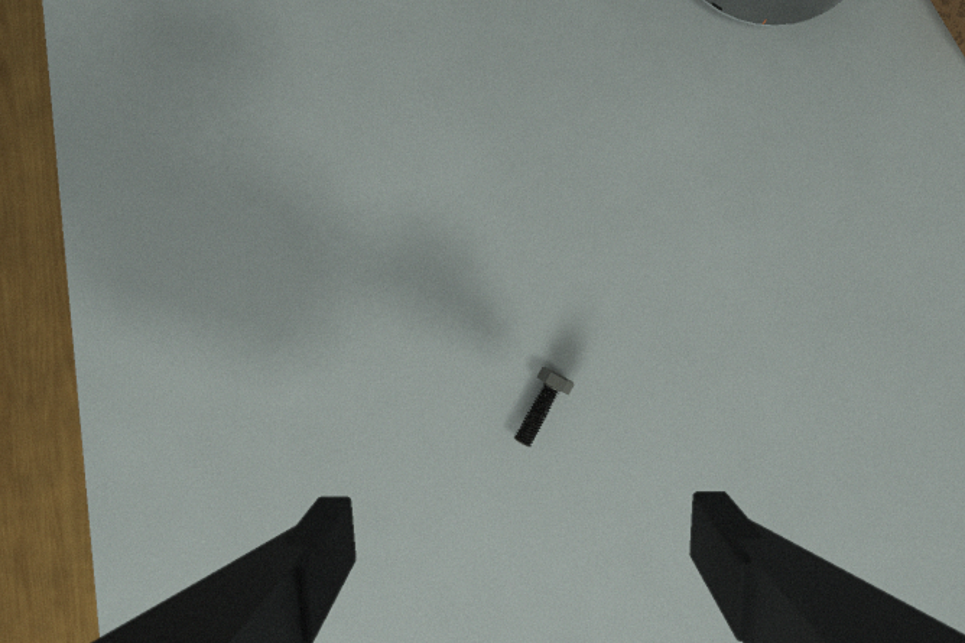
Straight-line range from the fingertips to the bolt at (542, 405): 8.3 centimeters.
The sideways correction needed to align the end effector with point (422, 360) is 4.0 centimeters left.
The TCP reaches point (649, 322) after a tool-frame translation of 5.2 centimeters right, 3.1 centimeters up and 9.8 centimeters forward.
